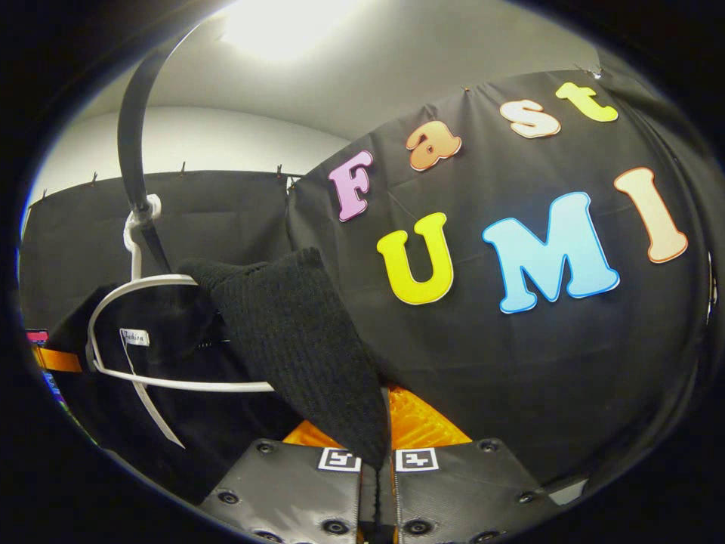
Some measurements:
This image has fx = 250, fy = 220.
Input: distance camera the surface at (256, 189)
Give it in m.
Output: Its depth is about 1.164 m.
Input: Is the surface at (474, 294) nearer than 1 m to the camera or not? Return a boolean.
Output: true
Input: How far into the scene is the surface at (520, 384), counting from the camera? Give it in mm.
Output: It's roughly 498 mm from the lens.
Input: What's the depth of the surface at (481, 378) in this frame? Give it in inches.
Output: Approximately 23.1 in.
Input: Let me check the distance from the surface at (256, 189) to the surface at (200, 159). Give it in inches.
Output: It's about 55.5 in.
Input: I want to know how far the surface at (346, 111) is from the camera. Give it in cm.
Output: Approximately 225.0 cm.
